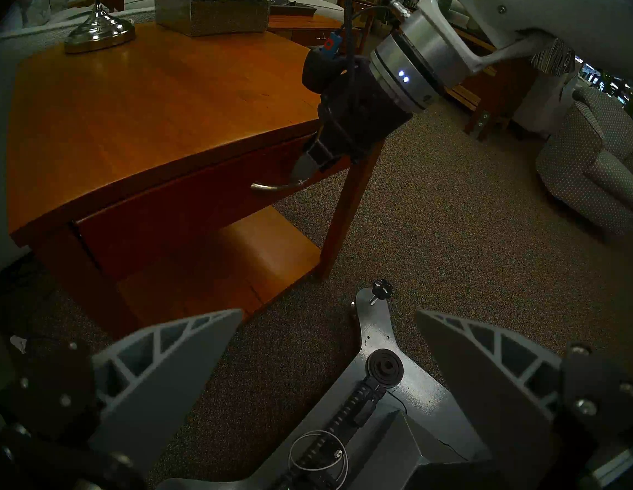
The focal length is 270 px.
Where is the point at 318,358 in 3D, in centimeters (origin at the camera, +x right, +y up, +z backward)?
(0.4, -31.9, -74.0)

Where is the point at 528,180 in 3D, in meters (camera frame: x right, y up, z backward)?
(1.582, 0.483, -1.773)

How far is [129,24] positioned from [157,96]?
13.34 inches

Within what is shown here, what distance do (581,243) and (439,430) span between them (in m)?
1.684

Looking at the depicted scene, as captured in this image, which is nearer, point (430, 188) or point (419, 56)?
point (419, 56)

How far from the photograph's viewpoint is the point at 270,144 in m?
0.294

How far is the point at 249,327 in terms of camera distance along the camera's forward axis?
0.756 meters

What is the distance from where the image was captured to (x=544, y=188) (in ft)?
5.734

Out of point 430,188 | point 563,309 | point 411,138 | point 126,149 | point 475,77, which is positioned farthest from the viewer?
point 475,77

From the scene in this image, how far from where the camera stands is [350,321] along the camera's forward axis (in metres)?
0.831

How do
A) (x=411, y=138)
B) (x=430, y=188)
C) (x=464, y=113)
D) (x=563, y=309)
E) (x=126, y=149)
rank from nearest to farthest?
(x=126, y=149)
(x=563, y=309)
(x=430, y=188)
(x=411, y=138)
(x=464, y=113)

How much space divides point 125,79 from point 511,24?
17.10 inches

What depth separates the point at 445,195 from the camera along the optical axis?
4.568 ft

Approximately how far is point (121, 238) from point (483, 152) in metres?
2.298

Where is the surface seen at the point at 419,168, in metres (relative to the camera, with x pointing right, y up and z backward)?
(0.606, 0.448, -1.516)

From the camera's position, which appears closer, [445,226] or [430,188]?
[445,226]

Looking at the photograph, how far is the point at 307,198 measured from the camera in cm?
114.0

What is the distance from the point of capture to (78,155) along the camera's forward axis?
203 millimetres

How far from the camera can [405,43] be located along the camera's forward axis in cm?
19.8

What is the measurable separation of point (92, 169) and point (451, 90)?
9.812ft

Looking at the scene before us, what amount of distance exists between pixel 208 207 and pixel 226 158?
61 mm

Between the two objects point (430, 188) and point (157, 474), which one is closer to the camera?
point (157, 474)

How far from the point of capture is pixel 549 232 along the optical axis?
1388 mm
